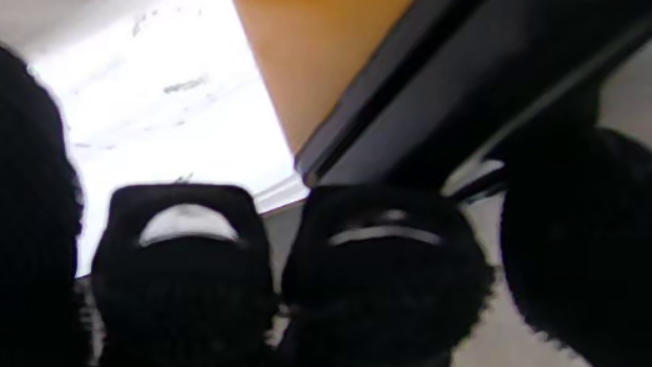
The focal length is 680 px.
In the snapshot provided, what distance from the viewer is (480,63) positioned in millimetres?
77

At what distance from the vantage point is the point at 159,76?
7.40 inches

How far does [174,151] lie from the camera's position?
0.820 feet

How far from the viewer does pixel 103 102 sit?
7.34 inches

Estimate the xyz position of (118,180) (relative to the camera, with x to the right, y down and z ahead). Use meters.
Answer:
(-0.079, -0.001, 0.251)

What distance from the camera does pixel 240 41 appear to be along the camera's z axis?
0.634 ft

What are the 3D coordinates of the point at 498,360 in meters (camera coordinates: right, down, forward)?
(0.096, 0.104, 0.435)

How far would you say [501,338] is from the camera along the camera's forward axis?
1.443ft

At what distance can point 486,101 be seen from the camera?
8.1cm

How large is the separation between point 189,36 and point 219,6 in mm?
13

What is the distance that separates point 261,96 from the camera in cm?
24.0

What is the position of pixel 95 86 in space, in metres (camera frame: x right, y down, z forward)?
(-0.062, -0.026, 0.177)

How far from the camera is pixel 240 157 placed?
292 millimetres
